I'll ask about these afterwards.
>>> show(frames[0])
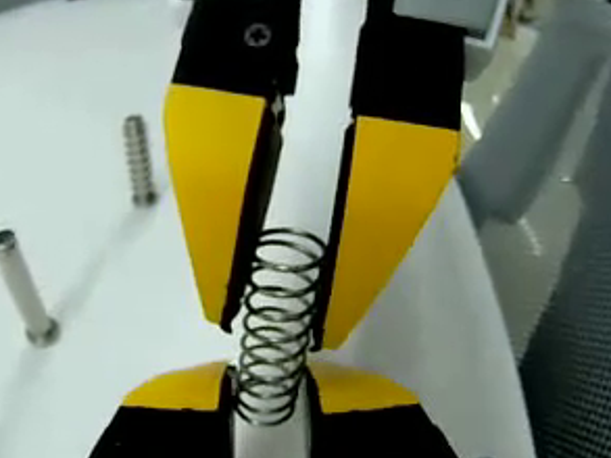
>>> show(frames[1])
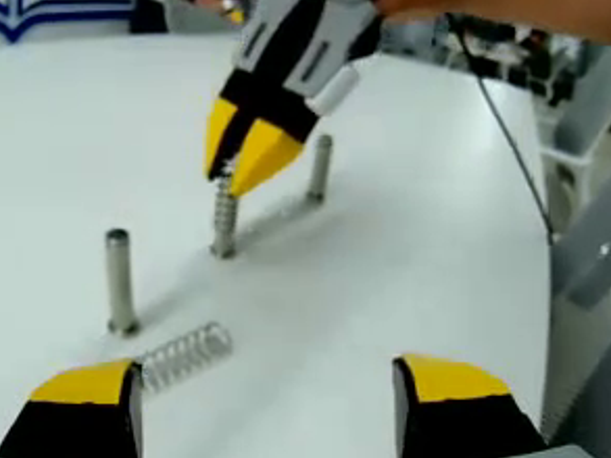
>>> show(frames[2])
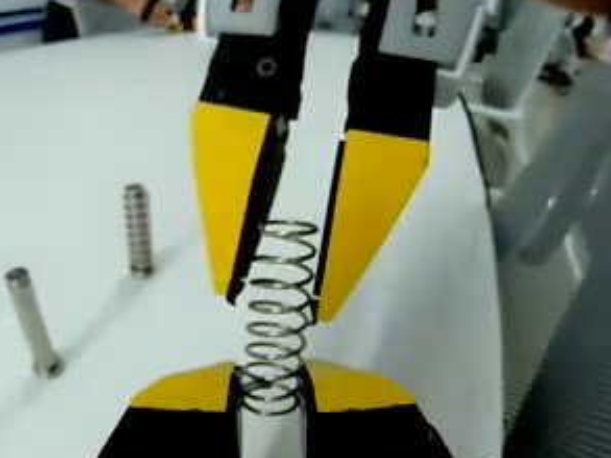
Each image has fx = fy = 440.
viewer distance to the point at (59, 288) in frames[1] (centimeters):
22.2
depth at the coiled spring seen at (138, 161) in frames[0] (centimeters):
24.4
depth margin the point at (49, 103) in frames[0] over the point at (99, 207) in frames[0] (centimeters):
14.1
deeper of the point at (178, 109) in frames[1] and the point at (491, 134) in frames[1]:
point at (491, 134) in frames[1]
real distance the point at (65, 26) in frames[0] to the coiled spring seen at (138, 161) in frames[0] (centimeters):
76.0
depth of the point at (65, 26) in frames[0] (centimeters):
76.2
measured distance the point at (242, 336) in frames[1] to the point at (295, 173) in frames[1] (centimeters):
23.1
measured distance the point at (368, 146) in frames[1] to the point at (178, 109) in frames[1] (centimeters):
25.4
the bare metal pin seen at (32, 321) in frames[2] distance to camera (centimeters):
16.0
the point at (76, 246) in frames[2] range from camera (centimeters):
27.0
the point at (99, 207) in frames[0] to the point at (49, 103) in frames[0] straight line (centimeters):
23.2
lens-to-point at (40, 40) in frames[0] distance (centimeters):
65.0
